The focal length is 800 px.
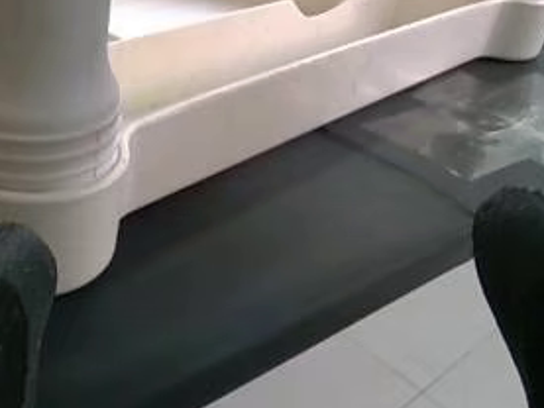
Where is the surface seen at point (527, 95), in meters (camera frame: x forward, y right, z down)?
(0.452, 0.140, -0.061)

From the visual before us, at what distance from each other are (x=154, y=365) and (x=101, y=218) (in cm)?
4.4

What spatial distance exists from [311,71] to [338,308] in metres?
0.107

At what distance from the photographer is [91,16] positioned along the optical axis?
198 millimetres

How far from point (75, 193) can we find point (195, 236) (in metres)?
0.070

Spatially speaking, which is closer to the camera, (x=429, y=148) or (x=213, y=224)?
(x=213, y=224)

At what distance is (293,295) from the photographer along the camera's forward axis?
0.267 meters

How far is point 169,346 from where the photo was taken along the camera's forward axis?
0.235 m

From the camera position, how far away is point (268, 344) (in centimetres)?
24.9

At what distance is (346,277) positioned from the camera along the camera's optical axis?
0.282 m

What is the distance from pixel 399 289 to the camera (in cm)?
29.5

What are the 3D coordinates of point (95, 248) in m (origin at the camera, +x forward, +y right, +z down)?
(0.238, -0.053, 0.013)

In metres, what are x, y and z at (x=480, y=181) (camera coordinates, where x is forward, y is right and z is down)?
(0.357, 0.090, -0.010)

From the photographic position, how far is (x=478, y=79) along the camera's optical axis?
458mm

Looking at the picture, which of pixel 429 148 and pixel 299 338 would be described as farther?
pixel 429 148

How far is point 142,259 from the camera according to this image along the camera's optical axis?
10.41 inches

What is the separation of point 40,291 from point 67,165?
4.90 inches

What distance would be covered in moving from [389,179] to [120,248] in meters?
0.128

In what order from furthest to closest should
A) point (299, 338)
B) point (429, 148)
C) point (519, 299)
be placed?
point (429, 148) > point (299, 338) > point (519, 299)

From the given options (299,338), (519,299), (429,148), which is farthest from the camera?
(429,148)

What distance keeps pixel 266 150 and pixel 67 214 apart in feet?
0.443

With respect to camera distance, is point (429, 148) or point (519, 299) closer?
point (519, 299)

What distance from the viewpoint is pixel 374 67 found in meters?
0.372
